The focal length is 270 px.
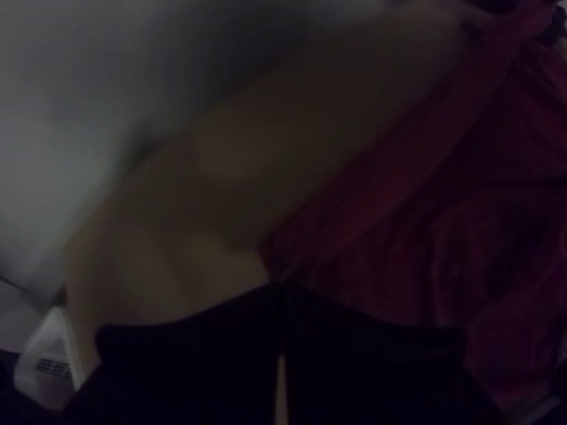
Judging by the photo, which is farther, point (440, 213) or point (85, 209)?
point (85, 209)

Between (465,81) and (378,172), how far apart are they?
0.638ft

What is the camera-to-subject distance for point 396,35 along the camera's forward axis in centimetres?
33.9

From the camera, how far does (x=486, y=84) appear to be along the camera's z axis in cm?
24.6

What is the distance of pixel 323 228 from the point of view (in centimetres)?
23.2

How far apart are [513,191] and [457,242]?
0.262 feet

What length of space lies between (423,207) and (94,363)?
1.354 ft

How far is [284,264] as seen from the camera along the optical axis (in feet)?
0.747

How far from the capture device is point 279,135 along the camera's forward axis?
1.008ft

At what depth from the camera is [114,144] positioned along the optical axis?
1.428ft

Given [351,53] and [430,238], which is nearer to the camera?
[430,238]

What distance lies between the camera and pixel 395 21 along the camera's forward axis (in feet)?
1.182

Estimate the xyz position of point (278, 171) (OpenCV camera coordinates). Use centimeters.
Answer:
(-0.5, -4.2, 28.2)

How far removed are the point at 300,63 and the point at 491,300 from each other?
0.384m

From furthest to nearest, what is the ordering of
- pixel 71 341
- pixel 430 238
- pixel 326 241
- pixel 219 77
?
pixel 219 77 > pixel 71 341 > pixel 326 241 > pixel 430 238

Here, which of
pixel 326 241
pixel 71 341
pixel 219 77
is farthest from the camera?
pixel 219 77

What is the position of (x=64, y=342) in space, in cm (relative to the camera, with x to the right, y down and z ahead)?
(-33.7, 19.8, 27.8)

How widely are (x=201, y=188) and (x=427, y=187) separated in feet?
0.797

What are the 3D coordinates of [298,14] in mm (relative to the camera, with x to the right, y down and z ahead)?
(30, -393, 434)

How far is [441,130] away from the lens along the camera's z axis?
0.241 m

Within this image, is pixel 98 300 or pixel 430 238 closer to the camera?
pixel 430 238

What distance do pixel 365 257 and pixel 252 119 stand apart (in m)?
0.230

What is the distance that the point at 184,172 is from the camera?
334mm
